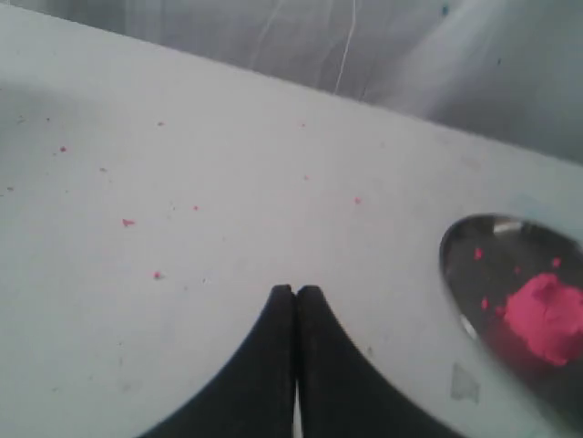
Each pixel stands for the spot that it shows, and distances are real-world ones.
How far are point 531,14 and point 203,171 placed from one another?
518mm

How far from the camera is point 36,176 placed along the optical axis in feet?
1.240

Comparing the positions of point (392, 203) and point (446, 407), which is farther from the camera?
point (392, 203)

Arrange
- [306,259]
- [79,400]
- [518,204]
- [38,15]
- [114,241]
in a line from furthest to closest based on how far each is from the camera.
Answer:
[38,15] → [518,204] → [306,259] → [114,241] → [79,400]

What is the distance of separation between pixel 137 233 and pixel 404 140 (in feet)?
1.379

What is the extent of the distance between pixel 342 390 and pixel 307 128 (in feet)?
1.764

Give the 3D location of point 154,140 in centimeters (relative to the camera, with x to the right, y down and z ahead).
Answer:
(-14.2, -6.1, 47.0)

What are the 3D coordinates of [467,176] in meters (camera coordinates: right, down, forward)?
(0.242, -0.030, 0.613)

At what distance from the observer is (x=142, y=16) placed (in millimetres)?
712

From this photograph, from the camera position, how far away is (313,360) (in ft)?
0.265

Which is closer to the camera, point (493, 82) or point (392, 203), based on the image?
point (392, 203)

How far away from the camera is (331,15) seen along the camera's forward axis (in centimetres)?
67.4

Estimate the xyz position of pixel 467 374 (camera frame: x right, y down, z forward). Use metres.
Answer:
(0.134, 0.132, 0.342)

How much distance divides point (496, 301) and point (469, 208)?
0.518 feet

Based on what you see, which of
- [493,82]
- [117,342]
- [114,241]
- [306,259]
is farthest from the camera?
[493,82]

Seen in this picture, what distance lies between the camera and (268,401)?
68 millimetres

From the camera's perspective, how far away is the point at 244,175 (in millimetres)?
465

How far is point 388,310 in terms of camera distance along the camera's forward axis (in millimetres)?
370

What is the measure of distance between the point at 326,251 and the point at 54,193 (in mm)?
234

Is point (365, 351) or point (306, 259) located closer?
point (365, 351)

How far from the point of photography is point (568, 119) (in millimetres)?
721

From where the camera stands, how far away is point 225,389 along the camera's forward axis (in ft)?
0.233

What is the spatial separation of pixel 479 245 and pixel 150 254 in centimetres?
33.5
